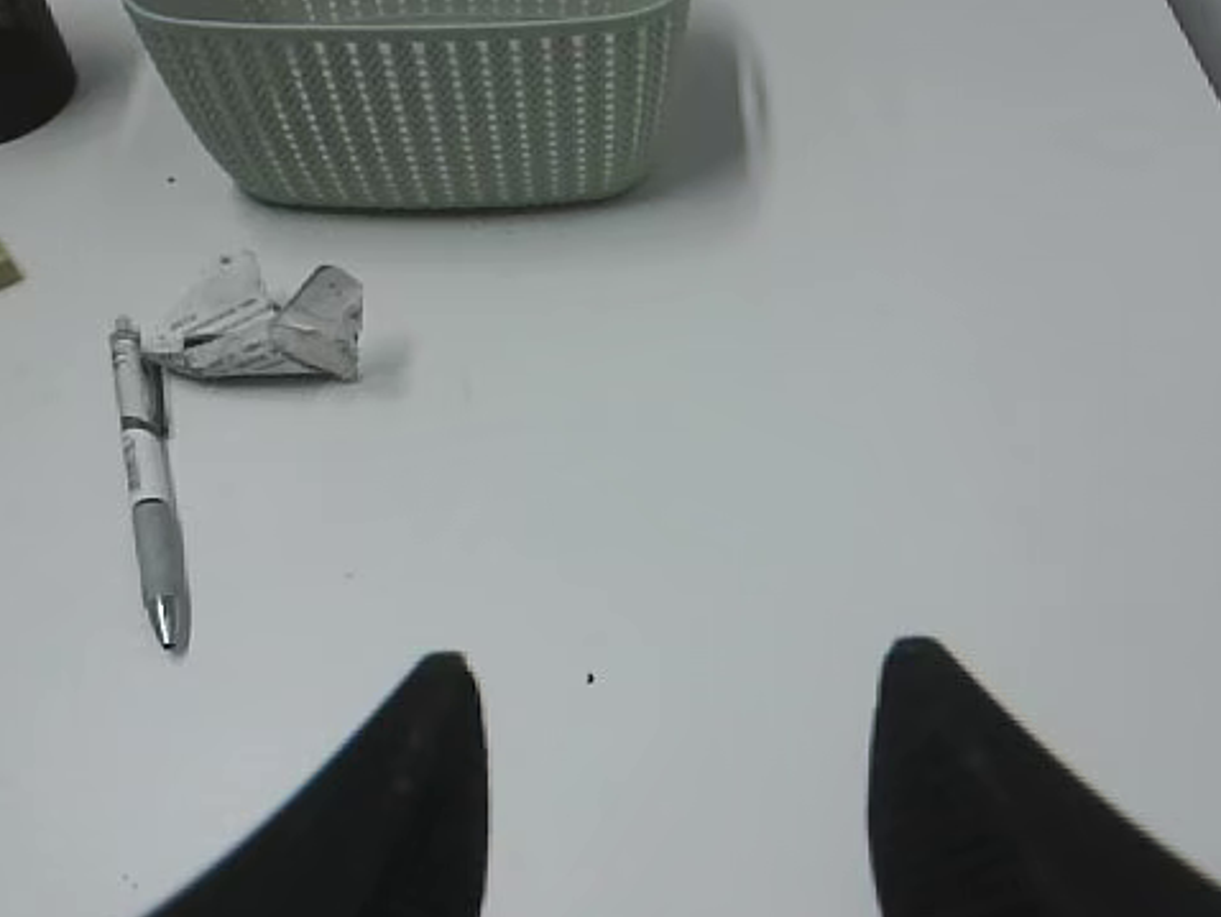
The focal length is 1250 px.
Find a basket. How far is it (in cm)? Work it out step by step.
Position in the image: (409, 52)
Opposite edges: (151, 61), (675, 61)
Size in the image = 675 - 151 = 524 px
Actual size ~ 18.5 cm
Depth = focal length * actual size / size in the image = 1250 * 18.5 / 524 = 44.1 cm
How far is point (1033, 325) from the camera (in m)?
0.46
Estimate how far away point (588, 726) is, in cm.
36.3
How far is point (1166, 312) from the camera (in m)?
0.47
